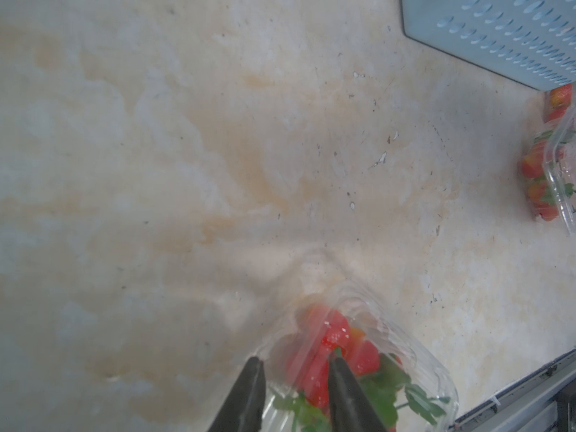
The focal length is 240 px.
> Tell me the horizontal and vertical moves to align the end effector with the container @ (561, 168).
Relative to where the gripper currently aims, the container @ (561, 168) lies 0.283 meters to the right and 0.024 meters up.
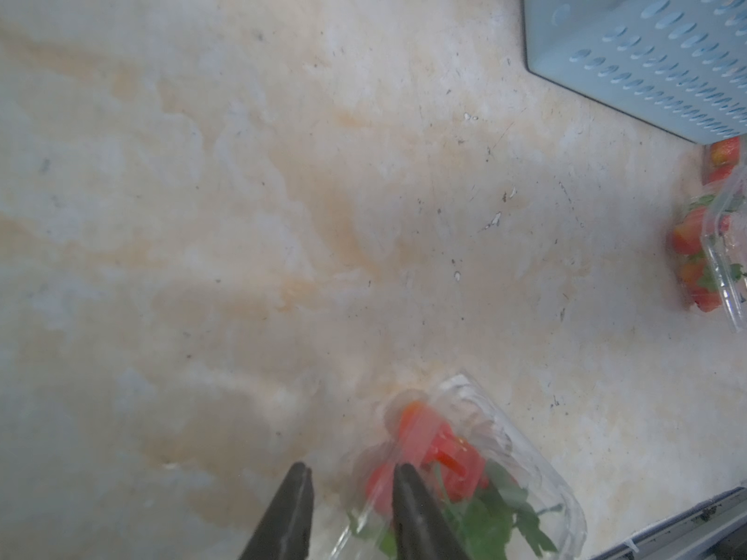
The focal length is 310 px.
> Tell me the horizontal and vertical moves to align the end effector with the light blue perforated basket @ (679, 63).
Relative to where the gripper currently aims, the light blue perforated basket lies 0.191 meters to the right and 0.115 meters up.
